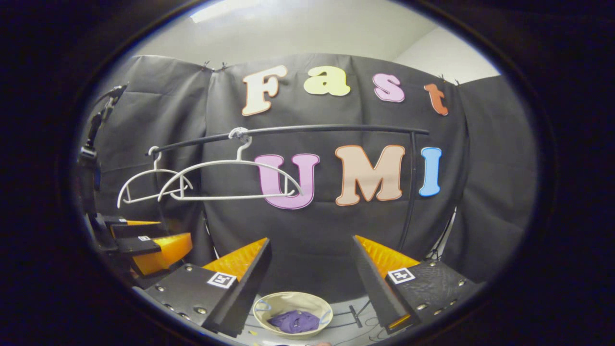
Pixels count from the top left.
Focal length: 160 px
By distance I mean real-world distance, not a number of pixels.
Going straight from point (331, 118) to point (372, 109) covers 0.229 m.
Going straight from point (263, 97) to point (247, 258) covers 0.832 m.
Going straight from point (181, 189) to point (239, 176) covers 0.466 m.
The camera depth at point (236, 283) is 0.065 m.
